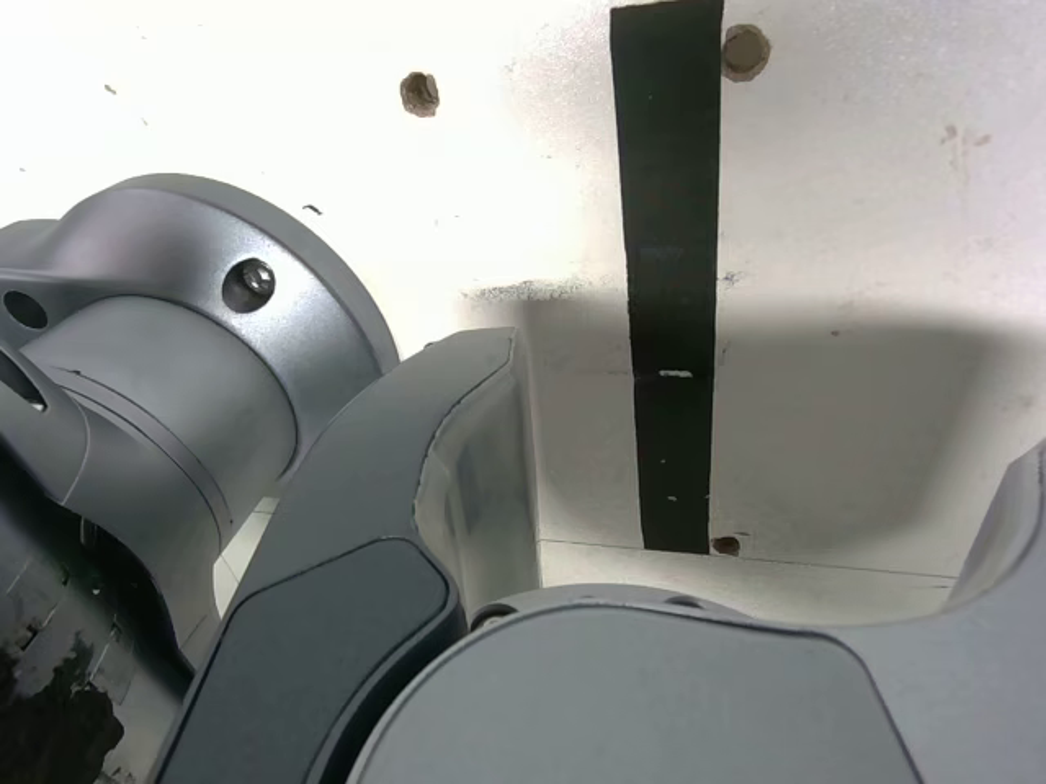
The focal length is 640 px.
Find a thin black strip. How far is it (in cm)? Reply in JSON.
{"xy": [662, 44], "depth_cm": 11.7}
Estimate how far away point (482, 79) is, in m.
0.128
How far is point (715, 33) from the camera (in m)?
0.114
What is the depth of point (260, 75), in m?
0.138
